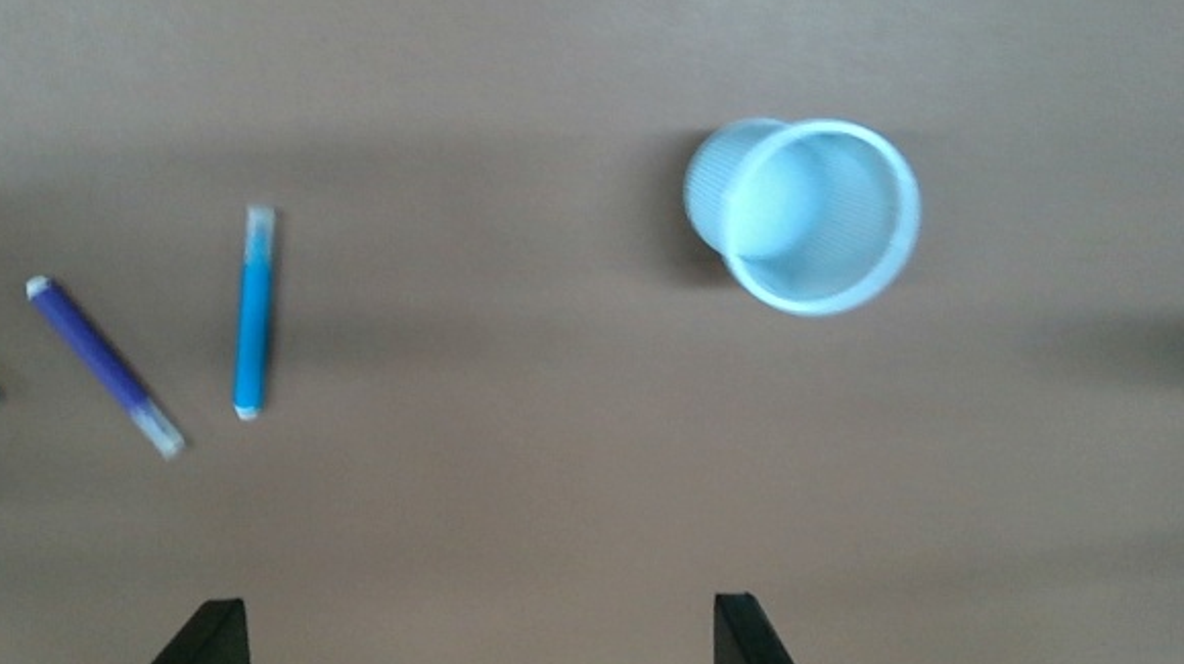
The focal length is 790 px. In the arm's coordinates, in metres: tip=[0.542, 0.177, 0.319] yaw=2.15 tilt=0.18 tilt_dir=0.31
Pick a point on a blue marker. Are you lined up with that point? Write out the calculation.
Blue marker: pixel (46, 293)
Going straight down, the gripper lands at: (536, 266)
Offset right in the image ≈ -0.294 m
Offset up in the image ≈ -0.011 m
Image right, in the arm's axes = (cos(yaw), sin(yaw)) = (cos(2.15), sin(2.15)) = (-0.547, 0.837)
Image up, in the arm's axes = (-sin(yaw), cos(yaw)) = (-0.837, -0.547)
Move = offset right × image right + offset up × image up = -0.294 × (-0.547, 0.837) + (-0.011) × (-0.837, -0.547) = (0.170, -0.240) m
Goal = tip + move = (0.542, 0.177) + (0.170, -0.240) = (0.712, -0.063) m
Distance to move = √(0.170² + (-0.240)²) = 0.294 m
Lined up (within 0.02 m)? 0.294 ≥ 0.02, so no
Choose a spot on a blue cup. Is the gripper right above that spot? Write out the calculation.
Blue cup: pixel (808, 205)
Going straight down, the gripper lands at: (536, 266)
Offset right in the image ≈ 0.155 m
Offset up in the image ≈ 0.036 m
Image right, in the arm's axes = (cos(yaw), sin(yaw)) = (cos(2.15), sin(2.15)) = (-0.547, 0.837)
Image up, in the arm's axes = (-sin(yaw), cos(yaw)) = (-0.837, -0.547)
Move = offset right × image right + offset up × image up = 0.155 × (-0.547, 0.837) + 0.036 × (-0.837, -0.547) = (-0.115, 0.110) m
Goal = tip + move = (0.542, 0.177) + (-0.115, 0.110) = (0.427, 0.287) m
Distance to move = √((-0.115)² + 0.110²) = 0.159 m
Lined up (within 0.02 m)? 0.159 ≥ 0.02, so no
